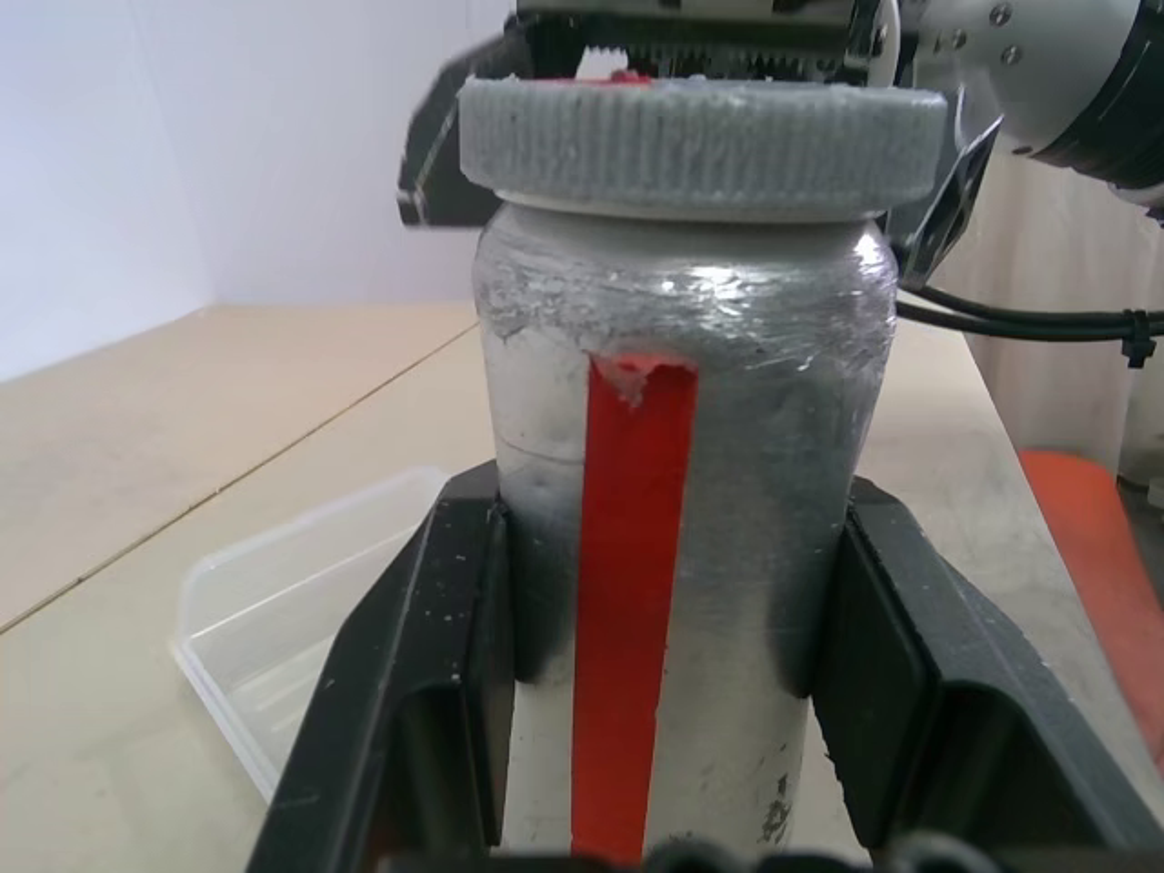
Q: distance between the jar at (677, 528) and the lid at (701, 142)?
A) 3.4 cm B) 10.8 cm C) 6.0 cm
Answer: A) 3.4 cm
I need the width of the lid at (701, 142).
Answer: 1.1 cm
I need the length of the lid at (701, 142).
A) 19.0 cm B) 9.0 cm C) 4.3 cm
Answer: C) 4.3 cm
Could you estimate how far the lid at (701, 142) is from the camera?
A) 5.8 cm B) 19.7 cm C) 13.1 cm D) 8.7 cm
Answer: A) 5.8 cm
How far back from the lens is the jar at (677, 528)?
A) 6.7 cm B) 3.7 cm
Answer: A) 6.7 cm
